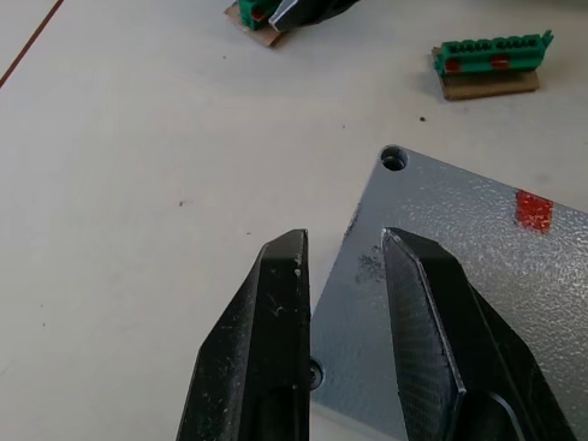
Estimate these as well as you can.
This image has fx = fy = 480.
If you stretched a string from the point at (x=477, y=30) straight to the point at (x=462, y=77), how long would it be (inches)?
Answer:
About 1.5 inches.
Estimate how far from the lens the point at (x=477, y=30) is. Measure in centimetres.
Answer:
About 22.7 centimetres.
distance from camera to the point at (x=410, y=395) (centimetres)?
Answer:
About 7.9 centimetres.
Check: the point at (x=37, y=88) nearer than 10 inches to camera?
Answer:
Yes.
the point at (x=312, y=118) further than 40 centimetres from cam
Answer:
No.
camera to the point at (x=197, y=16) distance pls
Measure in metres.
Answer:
About 0.229 metres.
